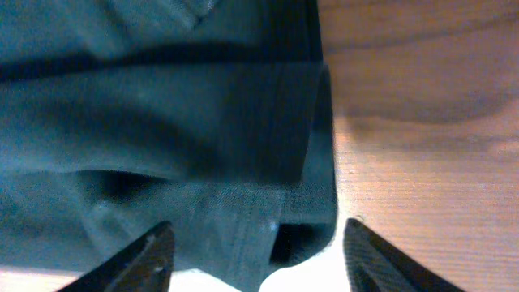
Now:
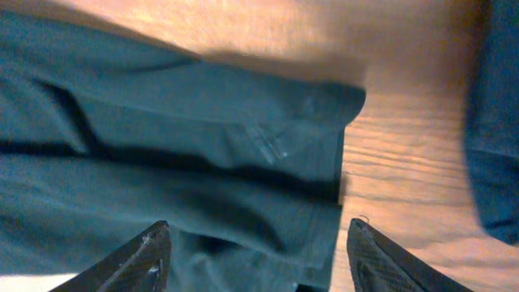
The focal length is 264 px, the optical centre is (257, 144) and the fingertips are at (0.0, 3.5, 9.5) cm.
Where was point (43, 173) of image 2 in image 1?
out of view
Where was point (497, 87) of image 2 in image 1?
out of view
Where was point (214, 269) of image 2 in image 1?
[132, 222]
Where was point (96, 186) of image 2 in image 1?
out of view
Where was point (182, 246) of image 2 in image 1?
[77, 192]
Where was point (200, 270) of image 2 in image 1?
[113, 225]
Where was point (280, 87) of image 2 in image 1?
out of view
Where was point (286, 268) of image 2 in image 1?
[254, 200]
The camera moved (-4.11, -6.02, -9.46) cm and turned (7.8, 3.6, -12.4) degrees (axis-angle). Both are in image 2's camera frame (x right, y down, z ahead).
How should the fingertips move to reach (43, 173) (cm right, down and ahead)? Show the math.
Match in image 1: out of view, so can't triangulate
Depth by eye ≈ 23.3 cm
Right of the camera ≈ -19.1 cm
Down from the camera ≈ 2.6 cm
Offset = (right, down, depth) − fingertips = (-19.1, 2.6, 23.3) − (0.0, 3.5, 9.5) = (-19.1, -0.9, 13.8) cm
Would closing now pinch that exact spot? no
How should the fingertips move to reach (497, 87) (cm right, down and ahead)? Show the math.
Match in image 1: out of view, so can't triangulate
Depth by eye ≈ 17.0 cm
Right of the camera ≈ 15.7 cm
Down from the camera ≈ -3.8 cm
Offset = (right, down, depth) − fingertips = (15.7, -3.8, 17.0) − (0.0, 3.5, 9.5) = (15.7, -7.3, 7.5) cm
Would closing now pinch that exact spot? no
